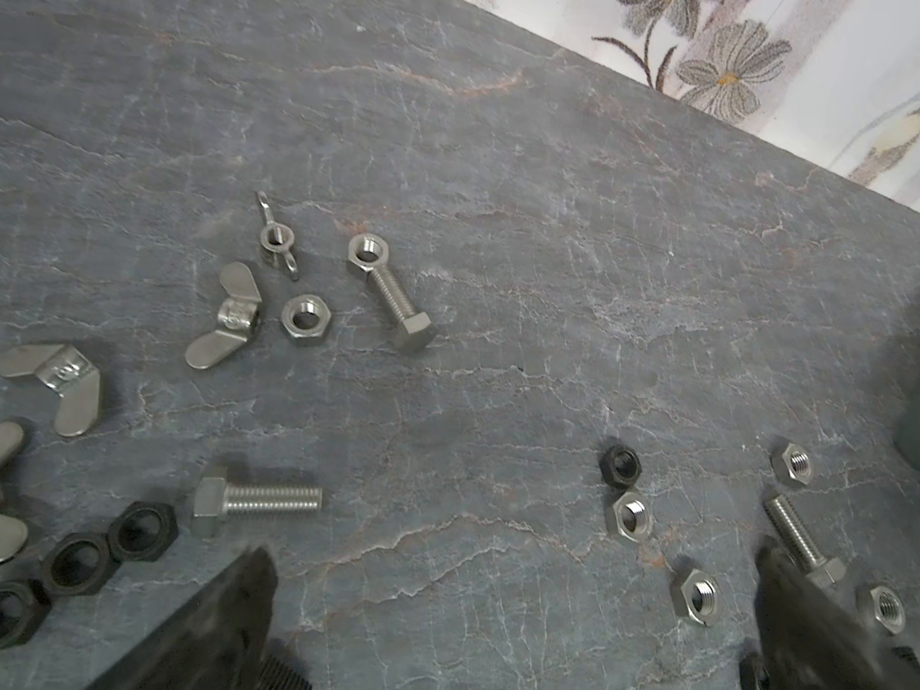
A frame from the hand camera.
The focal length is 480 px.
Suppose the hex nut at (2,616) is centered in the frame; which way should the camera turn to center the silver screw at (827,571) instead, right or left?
right
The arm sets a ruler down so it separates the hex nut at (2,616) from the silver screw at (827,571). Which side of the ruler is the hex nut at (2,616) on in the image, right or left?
left
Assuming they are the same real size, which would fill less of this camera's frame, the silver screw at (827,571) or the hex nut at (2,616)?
the silver screw
